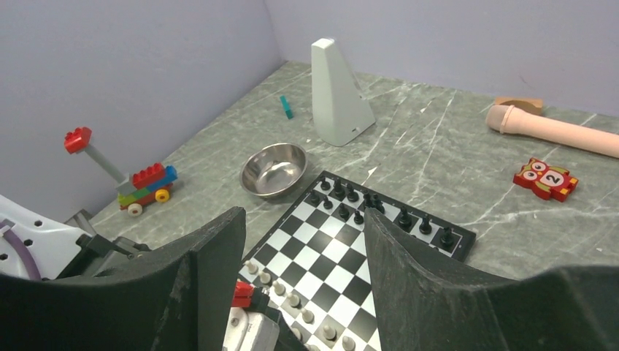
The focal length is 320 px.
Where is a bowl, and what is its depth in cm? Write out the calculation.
Pixel: (274, 168)
Opposite edges: (247, 191), (301, 147)
Apparent size = sqrt((301 - 247)^2 + (191 - 147)^2) = 70 px
Actual size: about 13.6 cm
Depth = focal length * actual size / apparent size = 320 * 13.6 / 70 = 62.2 cm
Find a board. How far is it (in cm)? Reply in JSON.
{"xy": [308, 251], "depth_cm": 49.0}
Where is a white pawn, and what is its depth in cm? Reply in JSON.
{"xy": [306, 314], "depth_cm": 41.7}
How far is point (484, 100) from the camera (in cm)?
64.0
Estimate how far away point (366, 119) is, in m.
0.661
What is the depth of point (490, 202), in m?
0.482
